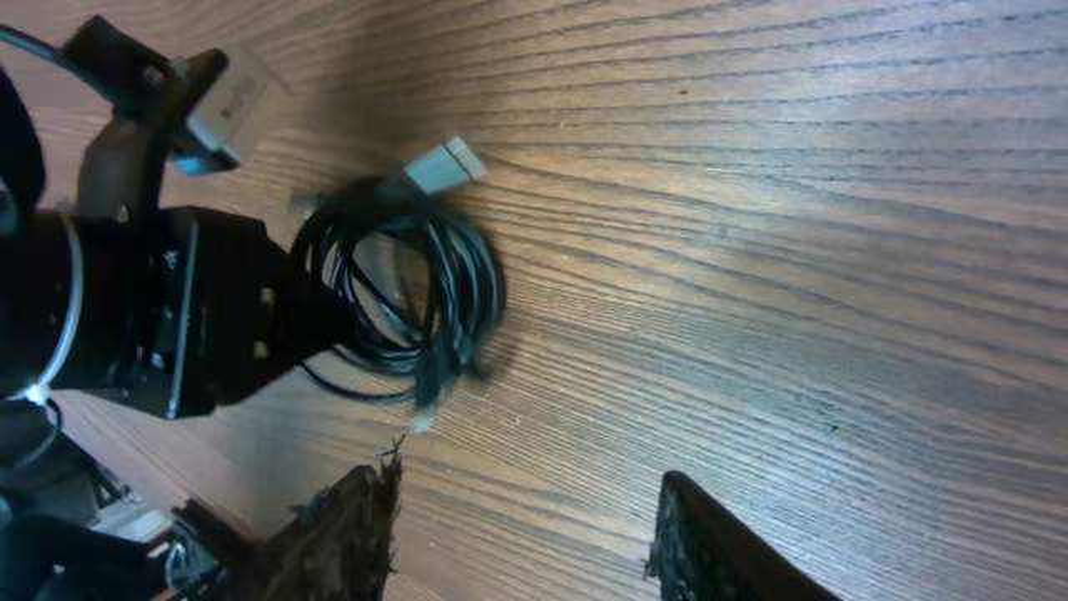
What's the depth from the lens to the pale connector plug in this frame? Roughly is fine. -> 26 cm
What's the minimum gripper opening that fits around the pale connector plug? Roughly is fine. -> 2 cm
